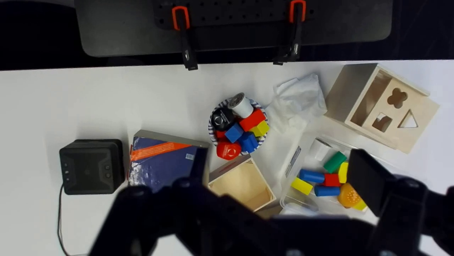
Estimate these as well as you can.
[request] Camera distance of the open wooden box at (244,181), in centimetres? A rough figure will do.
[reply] about 72 cm
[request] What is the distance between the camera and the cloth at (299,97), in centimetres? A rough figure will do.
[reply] about 63 cm
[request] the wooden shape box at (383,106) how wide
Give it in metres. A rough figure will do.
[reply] about 0.14 m
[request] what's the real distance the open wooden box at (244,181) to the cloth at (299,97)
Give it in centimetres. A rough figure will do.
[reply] about 27 cm
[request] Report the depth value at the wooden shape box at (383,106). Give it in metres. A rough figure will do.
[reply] about 0.57 m
